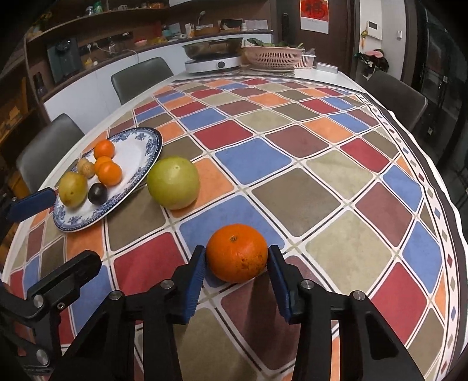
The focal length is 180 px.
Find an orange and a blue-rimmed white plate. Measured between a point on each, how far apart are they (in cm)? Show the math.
Orange: at (236, 249), depth ≈ 10.4 cm
Blue-rimmed white plate: at (139, 146), depth ≈ 24.5 cm
Offset across the image ≈ 19.3 cm
Depth offset = 24.5 - 10.4 = 14.1 cm
Total distance = √(offset across the image² + depth offset²) = √(19.3² + 14.1²) = 23.9 cm
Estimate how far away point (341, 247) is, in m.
0.130
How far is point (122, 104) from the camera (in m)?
0.618
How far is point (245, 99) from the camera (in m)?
0.340
